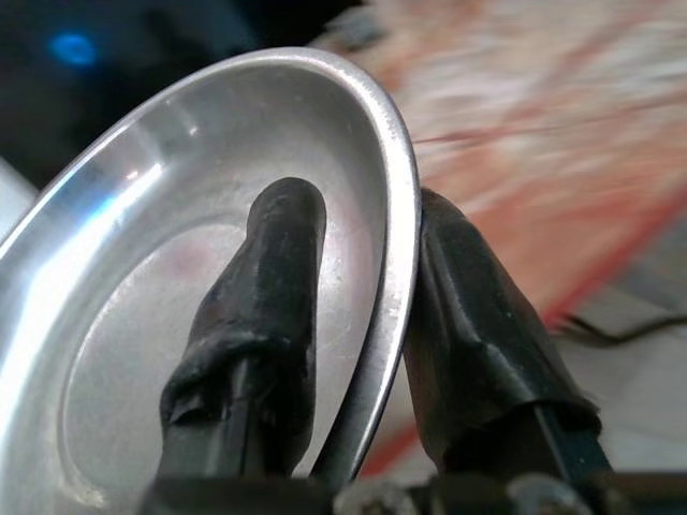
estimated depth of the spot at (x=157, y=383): 5.5 in.
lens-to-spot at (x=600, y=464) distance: 2.5 in.
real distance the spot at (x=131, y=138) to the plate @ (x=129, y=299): 2.7 in.
